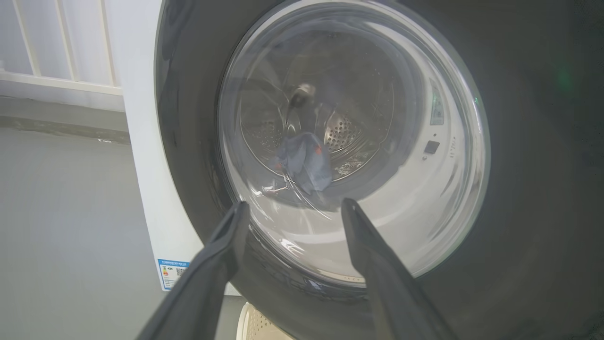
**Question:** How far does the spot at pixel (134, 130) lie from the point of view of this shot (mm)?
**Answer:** 336 mm

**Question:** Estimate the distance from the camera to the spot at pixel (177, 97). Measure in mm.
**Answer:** 289 mm

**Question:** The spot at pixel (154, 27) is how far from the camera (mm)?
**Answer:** 266 mm

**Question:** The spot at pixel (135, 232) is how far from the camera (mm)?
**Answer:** 642 mm

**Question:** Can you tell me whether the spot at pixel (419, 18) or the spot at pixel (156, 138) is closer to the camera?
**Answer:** the spot at pixel (419, 18)

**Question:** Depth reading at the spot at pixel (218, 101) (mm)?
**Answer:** 307 mm

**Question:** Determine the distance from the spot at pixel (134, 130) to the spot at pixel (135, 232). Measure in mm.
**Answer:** 453 mm

